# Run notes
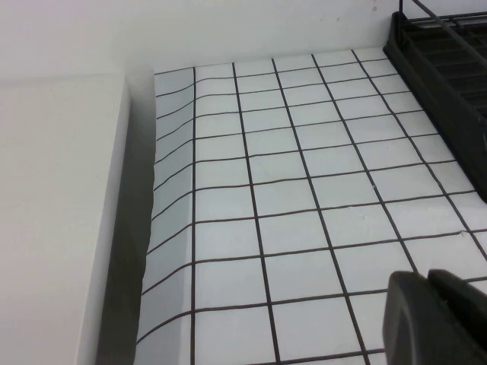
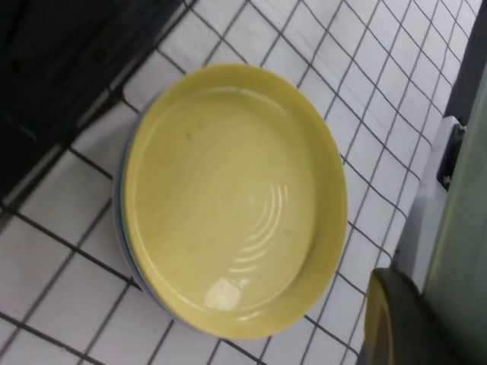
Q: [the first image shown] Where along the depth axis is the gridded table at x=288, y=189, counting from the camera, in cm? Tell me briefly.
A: Roughly 40.3 centimetres from the viewpoint.
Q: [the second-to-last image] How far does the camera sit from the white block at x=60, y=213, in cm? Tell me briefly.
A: Maybe 40.6 centimetres.
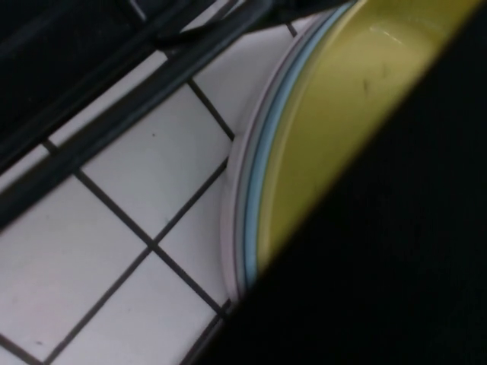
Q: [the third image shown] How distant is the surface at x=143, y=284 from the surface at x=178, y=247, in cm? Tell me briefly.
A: The distance is about 2.0 centimetres.
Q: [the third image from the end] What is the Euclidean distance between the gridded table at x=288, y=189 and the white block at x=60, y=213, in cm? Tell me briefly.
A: Close to 20.0 centimetres.
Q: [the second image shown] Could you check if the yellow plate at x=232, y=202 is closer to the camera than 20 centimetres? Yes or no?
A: No.
